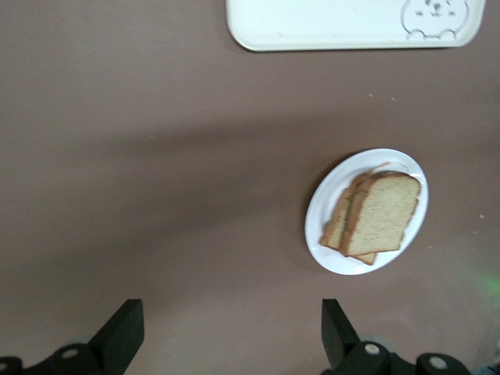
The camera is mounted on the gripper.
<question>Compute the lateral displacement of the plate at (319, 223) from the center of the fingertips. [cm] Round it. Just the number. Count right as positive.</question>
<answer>12</answer>
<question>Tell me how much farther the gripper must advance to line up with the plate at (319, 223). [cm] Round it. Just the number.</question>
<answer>32</answer>
